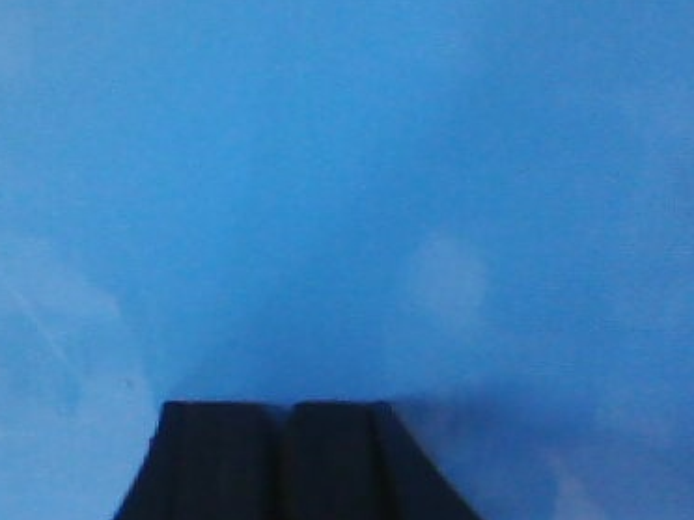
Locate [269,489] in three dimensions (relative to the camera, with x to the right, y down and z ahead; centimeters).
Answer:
(-0.8, 2.3, 9.5)

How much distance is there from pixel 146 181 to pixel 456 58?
40mm

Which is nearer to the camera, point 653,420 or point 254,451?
point 254,451

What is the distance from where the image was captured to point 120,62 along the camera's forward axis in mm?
108

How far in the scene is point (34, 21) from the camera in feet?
0.347

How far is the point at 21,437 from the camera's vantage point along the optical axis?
4.64 inches

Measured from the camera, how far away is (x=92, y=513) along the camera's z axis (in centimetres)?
12.1

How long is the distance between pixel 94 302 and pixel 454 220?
0.046m

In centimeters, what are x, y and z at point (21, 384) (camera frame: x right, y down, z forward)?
(-4.1, 1.6, 11.6)

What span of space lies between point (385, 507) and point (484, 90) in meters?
0.051

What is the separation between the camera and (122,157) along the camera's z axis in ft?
0.362

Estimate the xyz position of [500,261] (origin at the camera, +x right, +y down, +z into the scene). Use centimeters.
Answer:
(1.9, 0.0, 11.7)

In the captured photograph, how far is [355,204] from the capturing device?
0.114 meters

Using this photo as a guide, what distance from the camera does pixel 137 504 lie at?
0.091m

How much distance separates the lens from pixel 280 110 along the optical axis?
0.111 m

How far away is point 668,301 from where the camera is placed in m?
0.120

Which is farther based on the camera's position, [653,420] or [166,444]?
[653,420]

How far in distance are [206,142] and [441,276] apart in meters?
0.034

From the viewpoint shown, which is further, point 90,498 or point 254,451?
point 90,498

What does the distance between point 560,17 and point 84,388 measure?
0.074 metres
